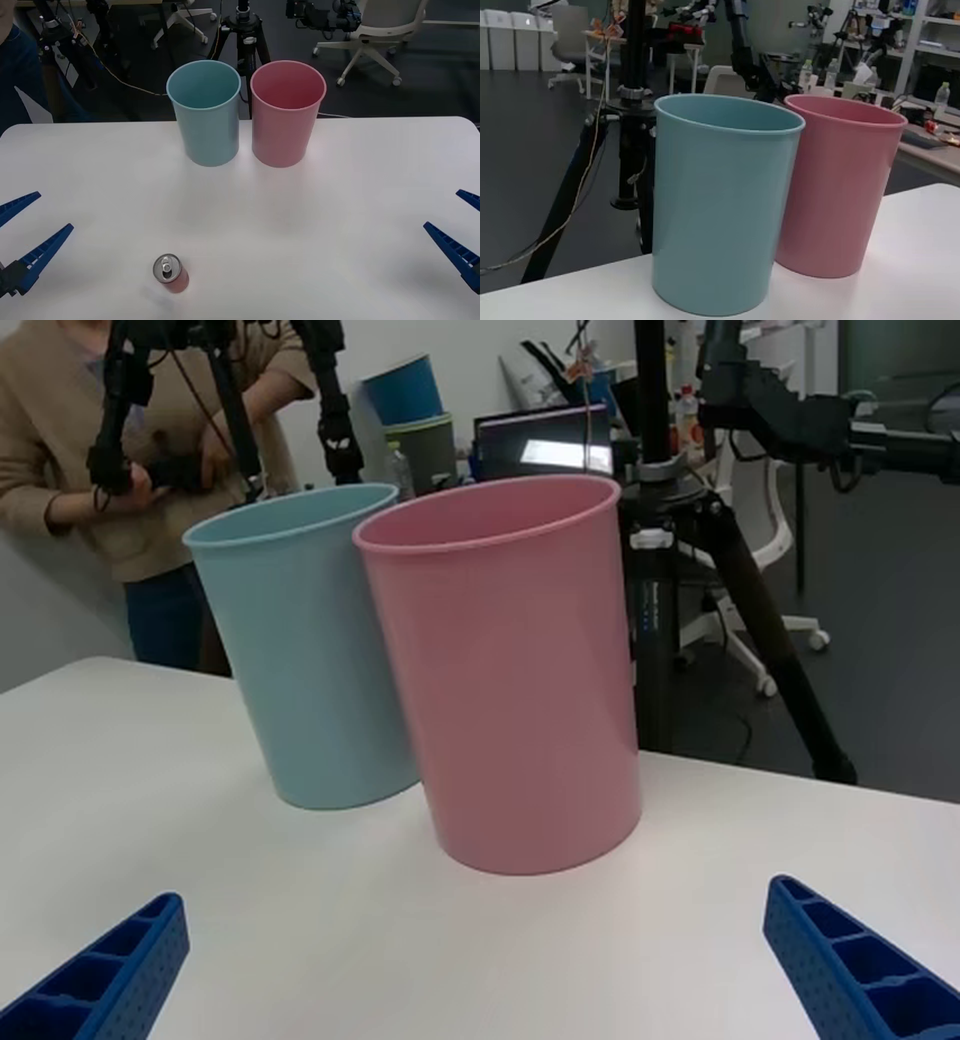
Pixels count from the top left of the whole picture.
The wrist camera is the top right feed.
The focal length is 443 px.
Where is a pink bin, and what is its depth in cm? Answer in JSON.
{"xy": [838, 182], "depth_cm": 55.2}
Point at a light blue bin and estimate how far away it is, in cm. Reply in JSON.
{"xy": [721, 199], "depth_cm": 44.0}
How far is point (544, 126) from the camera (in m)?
4.246
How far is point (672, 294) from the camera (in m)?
0.509
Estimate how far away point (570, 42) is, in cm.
526.5
